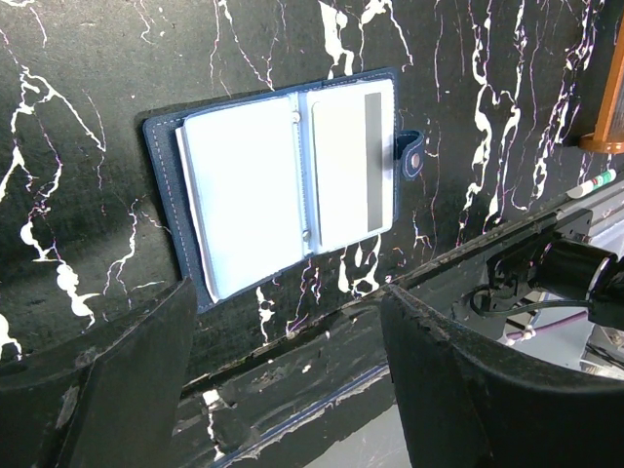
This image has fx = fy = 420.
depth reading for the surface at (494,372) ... 7.1 centimeters
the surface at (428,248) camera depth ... 34.8 centimeters
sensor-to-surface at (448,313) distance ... 41.0 centimeters
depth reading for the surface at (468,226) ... 37.5 centimeters
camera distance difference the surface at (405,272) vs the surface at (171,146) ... 15.1 centimeters
